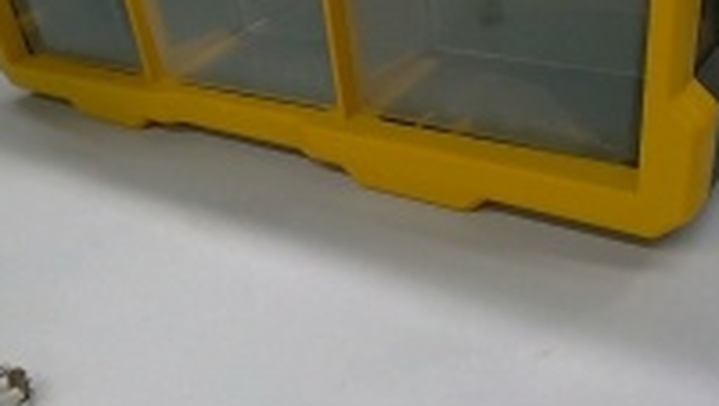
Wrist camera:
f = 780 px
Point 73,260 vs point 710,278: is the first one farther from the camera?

yep

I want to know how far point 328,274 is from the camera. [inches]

roughly 10.7 inches

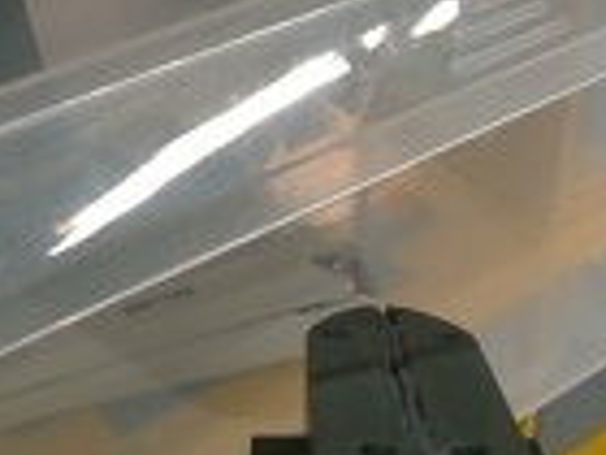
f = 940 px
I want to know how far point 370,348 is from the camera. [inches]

roughly 4.4 inches

